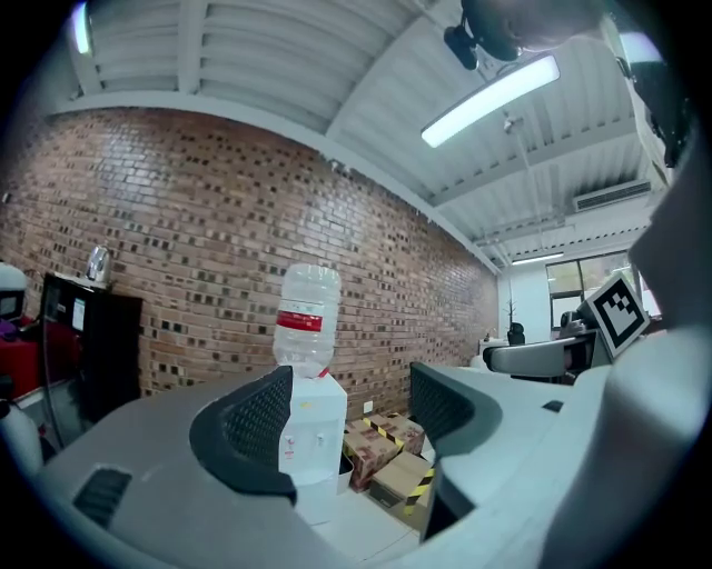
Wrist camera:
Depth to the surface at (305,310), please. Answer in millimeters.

578 mm

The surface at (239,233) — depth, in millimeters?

871 mm

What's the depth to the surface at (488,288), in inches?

131.0 in

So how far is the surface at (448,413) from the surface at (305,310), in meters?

0.565 m

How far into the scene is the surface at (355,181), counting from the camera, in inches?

55.4 in

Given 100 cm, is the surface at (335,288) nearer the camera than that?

yes

